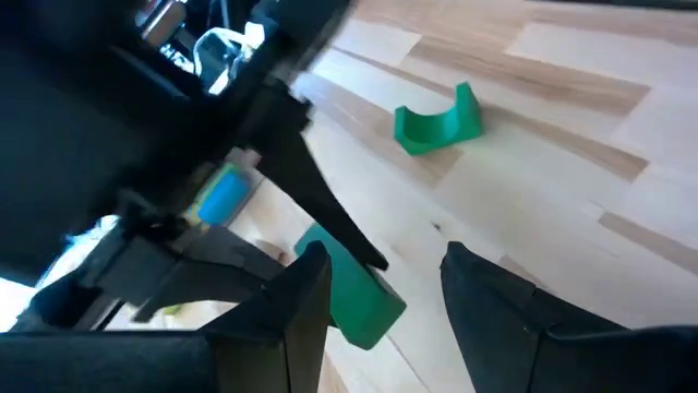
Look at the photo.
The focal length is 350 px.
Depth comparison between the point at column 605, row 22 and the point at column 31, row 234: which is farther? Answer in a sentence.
Comparing the point at column 31, row 234 and the point at column 605, row 22, the more distant object is the point at column 605, row 22.

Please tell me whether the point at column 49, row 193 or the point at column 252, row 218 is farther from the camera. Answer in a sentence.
Of the point at column 49, row 193 and the point at column 252, row 218, the one with the larger depth is the point at column 252, row 218.

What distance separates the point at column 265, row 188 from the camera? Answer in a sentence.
Measured from the camera, the point at column 265, row 188 is 16 in away.

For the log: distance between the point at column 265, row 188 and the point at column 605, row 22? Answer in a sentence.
The real-world distance between the point at column 265, row 188 and the point at column 605, row 22 is approximately 13 in.

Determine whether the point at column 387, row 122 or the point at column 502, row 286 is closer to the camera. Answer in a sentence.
When the point at column 387, row 122 and the point at column 502, row 286 are compared by distance to the camera, the closer is the point at column 502, row 286.

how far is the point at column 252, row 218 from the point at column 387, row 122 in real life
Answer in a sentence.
The straight-line distance between the point at column 387, row 122 and the point at column 252, row 218 is 7 in.

